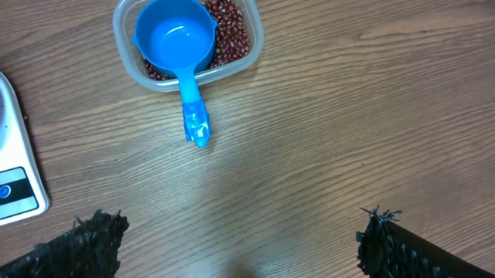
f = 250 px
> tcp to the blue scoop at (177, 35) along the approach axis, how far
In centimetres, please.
27.6 cm along the approach axis.
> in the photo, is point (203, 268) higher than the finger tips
No.
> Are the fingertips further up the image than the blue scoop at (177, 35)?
No.
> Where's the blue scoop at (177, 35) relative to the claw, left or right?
I'd say left.
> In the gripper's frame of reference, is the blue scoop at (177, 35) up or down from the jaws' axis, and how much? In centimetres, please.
Moving 5.8 cm up aligns it.
